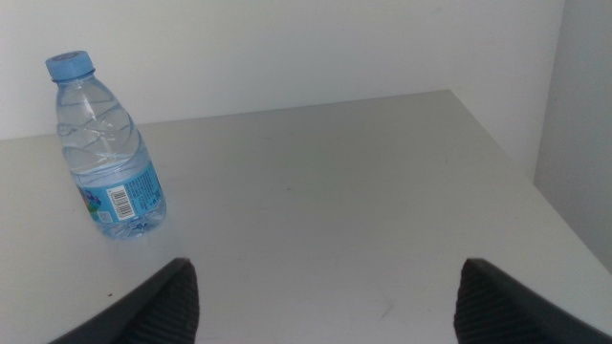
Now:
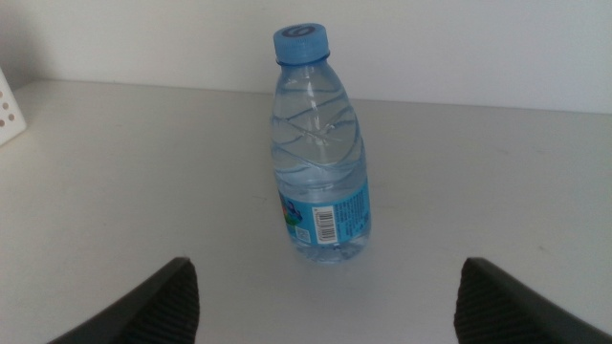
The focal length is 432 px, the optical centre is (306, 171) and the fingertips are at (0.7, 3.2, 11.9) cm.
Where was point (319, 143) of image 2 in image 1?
[102, 137]
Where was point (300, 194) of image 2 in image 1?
[94, 180]
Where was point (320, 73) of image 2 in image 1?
[91, 84]
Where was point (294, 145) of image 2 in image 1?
[79, 142]
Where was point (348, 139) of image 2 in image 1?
[125, 132]
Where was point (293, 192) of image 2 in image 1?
[87, 181]
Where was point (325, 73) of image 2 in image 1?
[96, 84]
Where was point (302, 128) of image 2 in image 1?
[84, 129]
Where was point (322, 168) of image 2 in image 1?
[107, 155]
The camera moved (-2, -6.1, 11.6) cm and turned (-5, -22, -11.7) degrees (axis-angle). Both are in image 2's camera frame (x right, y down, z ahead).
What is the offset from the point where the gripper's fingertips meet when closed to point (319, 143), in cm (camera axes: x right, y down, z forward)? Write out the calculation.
In image 1: (102, 137)
Lens distortion: small
With the camera's turn undone = (102, 137) rotated by (5, 22, 11.7) degrees = (293, 82)
Parallax in y = 82 - 143 = -61 px
Pixels from centre = 82 - 171 = -89 px
Depth = (focal length * move down - pixels from centre * move ahead) / parallax = (432 * (-6.1) - (-89) * 11.6) / (-61) = (-2635.2 - (-1032.4)) / (-61) = -1602.8 / (-61) = 26.3 cm
Right of the camera = (x - centre x) * depth / focal length = (319 - 306) * 26.3 / 432 = 0.8 cm
Down from the camera = (y - centre y) * depth / focal length = (143 - 171) * 26.3 / 432 = -1.7 cm
Offset = (right, down, depth) - fingertips = (0.8, -1.7, 26.3) - (0.7, 3.2, 11.9) = (0.1, -4.9, 14.4) cm
Between the fingers? no
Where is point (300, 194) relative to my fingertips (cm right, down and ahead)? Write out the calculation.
In image 1: (94, 180)
Lens distortion: small
With the camera's turn undone = (94, 180) rotated by (5, 22, 11.7) degrees = (279, 120)
Parallax in y = 120 - 194 = -74 px
Pixels from centre = 120 - 171 = -51 px
Depth = (focal length * move down - pixels from centre * move ahead) / parallax = (432 * (-6.1) - (-51) * 11.6) / (-74) = (-2635.2 - (-591.6)) / (-74) = -2043.6 / (-74) = 27.6 cm
Right of the camera = (x - centre x) * depth / focal length = (300 - 306) * 27.6 / 432 = -0.4 cm
Down from the camera = (y - centre y) * depth / focal length = (194 - 171) * 27.6 / 432 = 1.5 cm
Offset = (right, down, depth) - fingertips = (-0.4, 1.5, 27.6) - (0.7, 3.2, 11.9) = (-1.1, -1.7, 15.7) cm
Between the fingers? no
